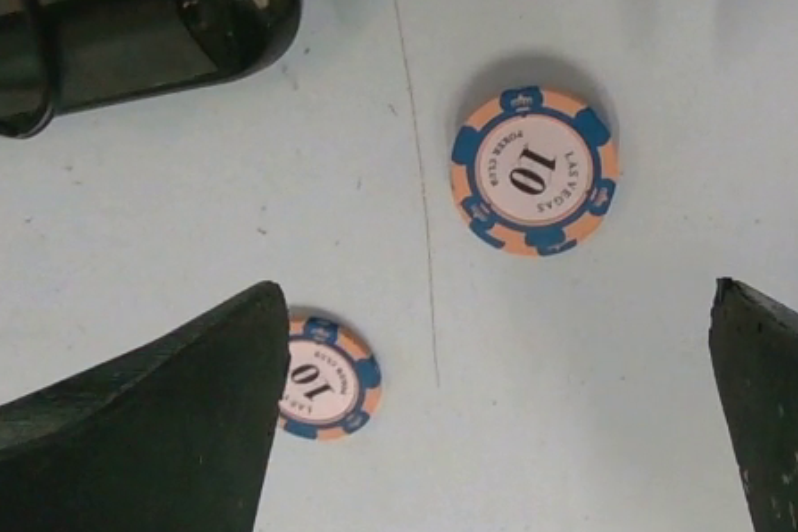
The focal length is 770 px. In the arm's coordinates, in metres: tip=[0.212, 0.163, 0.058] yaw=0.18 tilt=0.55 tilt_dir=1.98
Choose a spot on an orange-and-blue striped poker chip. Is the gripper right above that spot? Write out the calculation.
Orange-and-blue striped poker chip: pixel (534, 145)
Where the gripper would land: (523, 223)
Offset right in the image ≈ 0.004 m
Offset up in the image ≈ 0.020 m
Image right, in the arm's axes = (cos(yaw), sin(yaw)) = (cos(0.18), sin(0.18)) = (0.984, 0.179)
Image up, in the arm's axes = (-sin(yaw), cos(yaw)) = (-0.179, 0.984)
Move = offset right * image right + offset up * image up = 0.004 * (0.984, 0.179) + 0.020 * (-0.179, 0.984) = (0.000, 0.020) m
New position = tip + move = (0.212, 0.163) + (0.000, 0.020) = (0.212, 0.183) m
Distance to move = sqrt(0.000^2 + 0.020^2) = 0.02000 m
Lined up (within 0.02 m)? 0.02000 >= 0.02, so no
